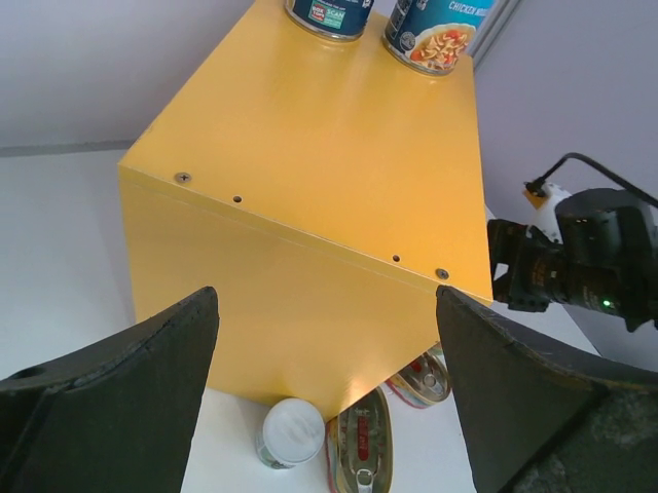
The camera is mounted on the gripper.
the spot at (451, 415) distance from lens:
58.3cm
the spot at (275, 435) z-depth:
42.7cm
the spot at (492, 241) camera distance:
45.4cm
